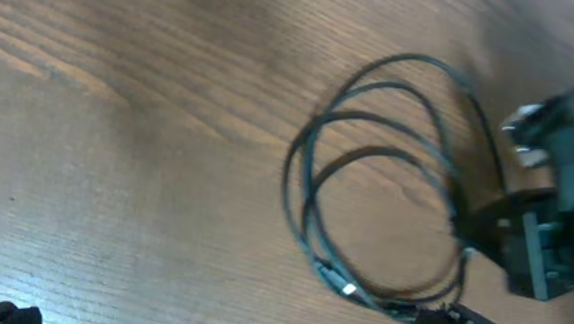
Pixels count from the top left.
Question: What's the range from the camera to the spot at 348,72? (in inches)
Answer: It's 15.6 inches away.

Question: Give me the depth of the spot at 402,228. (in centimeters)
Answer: I'd say 40.4 centimeters.

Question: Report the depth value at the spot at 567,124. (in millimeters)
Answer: I'd say 332 millimeters.

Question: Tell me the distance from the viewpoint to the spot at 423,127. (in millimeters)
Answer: 422 millimeters.

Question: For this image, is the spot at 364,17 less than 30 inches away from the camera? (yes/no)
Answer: Yes.

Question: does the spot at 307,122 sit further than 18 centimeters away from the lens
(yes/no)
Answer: Yes.

